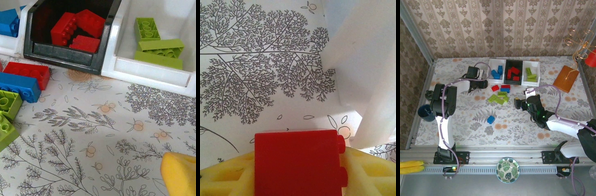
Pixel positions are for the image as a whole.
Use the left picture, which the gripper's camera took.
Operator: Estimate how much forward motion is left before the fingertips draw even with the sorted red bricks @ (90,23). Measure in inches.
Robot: 10.8in
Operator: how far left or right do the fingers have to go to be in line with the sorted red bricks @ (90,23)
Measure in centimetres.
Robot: 3.3cm to the right
